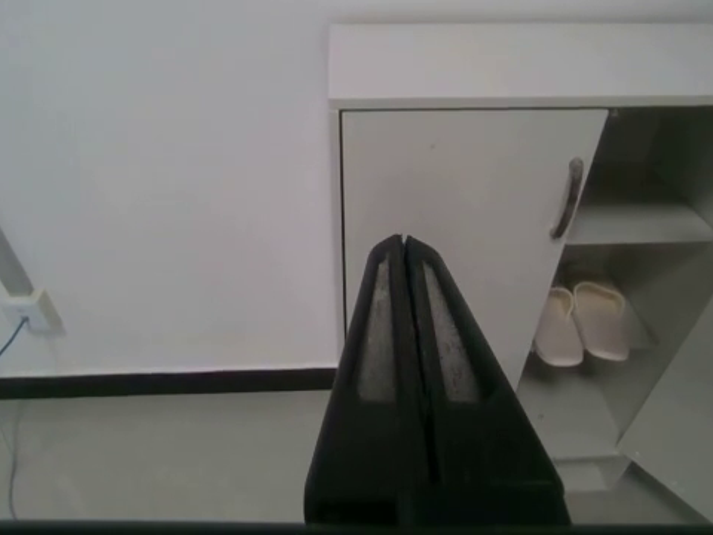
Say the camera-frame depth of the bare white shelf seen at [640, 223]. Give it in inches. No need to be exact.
I'd estimate 24 in.
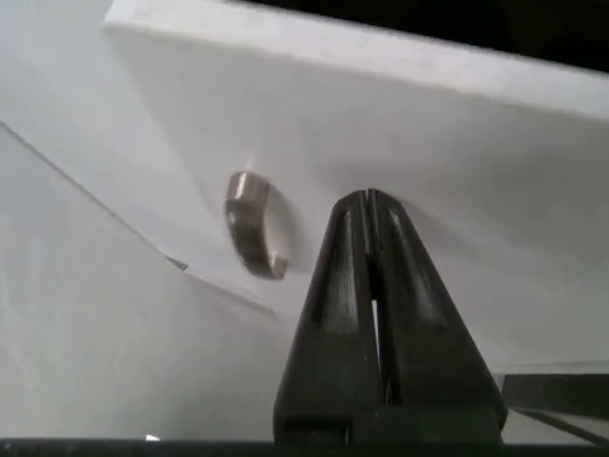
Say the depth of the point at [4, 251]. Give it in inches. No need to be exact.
I'd estimate 35 in.
